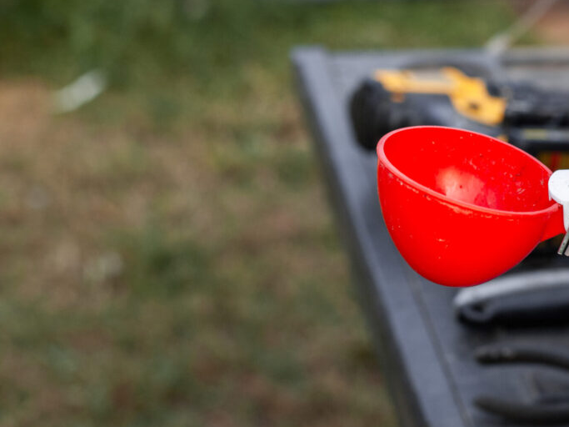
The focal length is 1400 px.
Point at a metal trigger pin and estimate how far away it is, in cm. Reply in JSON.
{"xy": [567, 238], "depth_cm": 45.5}
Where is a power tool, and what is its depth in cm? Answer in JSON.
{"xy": [483, 111], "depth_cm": 89.5}
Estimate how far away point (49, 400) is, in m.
1.17
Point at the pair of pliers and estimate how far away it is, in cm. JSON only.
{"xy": [558, 405], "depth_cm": 67.1}
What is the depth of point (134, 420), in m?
1.15
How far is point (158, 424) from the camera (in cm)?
115.2
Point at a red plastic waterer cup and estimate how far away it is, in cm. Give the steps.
Position in the image: (463, 202)
Edges: (380, 168), (561, 233)
Size in pixels = sqrt((561 - 380)**2 + (233 - 168)**2) = 192 px
Physical size ~ 6.4 cm
Depth = focal length * physical size / size in pixels = 1400 * 6.4 / 192 = 46.7 cm
